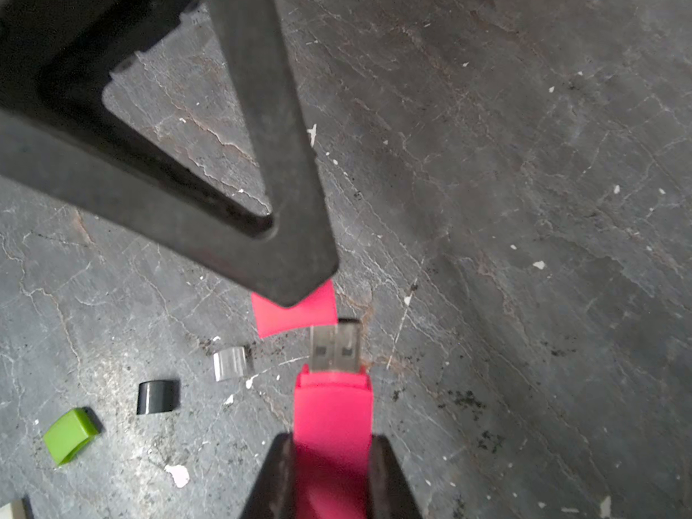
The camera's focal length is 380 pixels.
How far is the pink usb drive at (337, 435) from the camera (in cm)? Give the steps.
Real size ~ 1.8 cm
Edge pixels: (293, 434), (370, 436)
Size in the image = sqrt((370 - 293)**2 + (436 - 434)**2) = 77 px
Depth = focal length * real size / size in the image = 380 * 1.8 / 77 = 8.9 cm
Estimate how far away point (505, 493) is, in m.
0.18
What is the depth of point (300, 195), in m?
0.07
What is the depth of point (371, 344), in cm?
20.2
